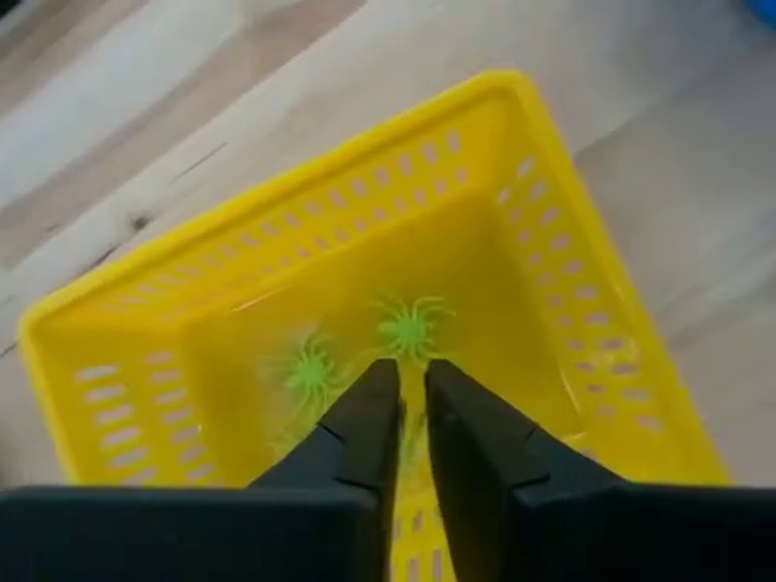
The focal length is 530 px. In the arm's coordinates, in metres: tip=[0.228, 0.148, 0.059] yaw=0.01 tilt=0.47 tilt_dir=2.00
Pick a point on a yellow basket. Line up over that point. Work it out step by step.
Yellow basket: at (332, 193)
Where the gripper would land: (441, 367)
Offset right in the image ≈ -0.026 m
Offset up in the image ≈ 0.048 m
Image right, in the arm's axes = (cos(yaw), sin(yaw)) = (cos(0.01), sin(0.01)) = (1.000, 0.010)
Image up, in the arm's axes = (-sin(yaw), cos(yaw)) = (-0.010, 1.000)
Move = offset right · image right + offset up · image up = -0.026 · (1.000, 0.010) + 0.048 · (-0.010, 1.000) = (-0.026, 0.048) m
New position = tip + move = (0.228, 0.148) + (-0.026, 0.048) = (0.202, 0.196) m
Length of the move = √((-0.026)² + 0.048²) = 0.055 m
Lined up before the move (within 0.02 m)? 0.055 ≥ 0.02, so no
